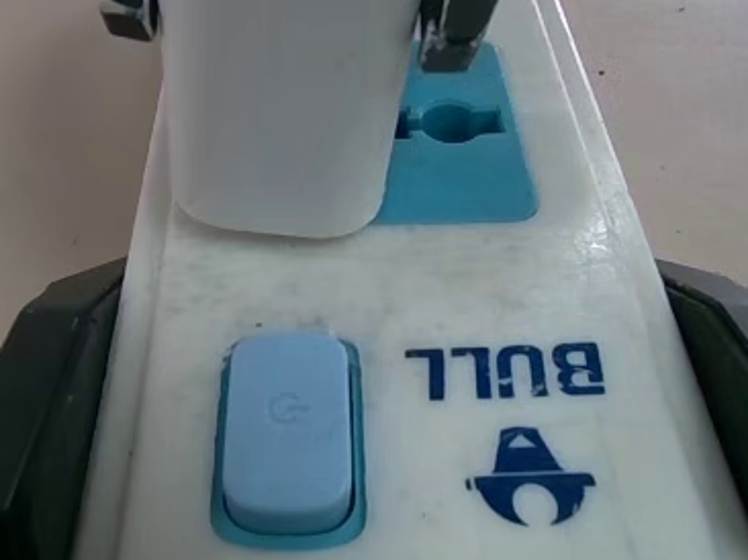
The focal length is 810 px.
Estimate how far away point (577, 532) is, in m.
0.069
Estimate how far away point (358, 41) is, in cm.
7.0
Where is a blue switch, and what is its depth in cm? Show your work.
Location: (293, 432)
Edges: (286, 332), (286, 534)
Size in pixels = 534 − 332 = 202 px
Actual size ≈ 1.9 cm
Distance = focal length × actual size / size in pixels = 810 × 1.9 / 202 = 7.6 cm
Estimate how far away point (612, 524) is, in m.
0.069
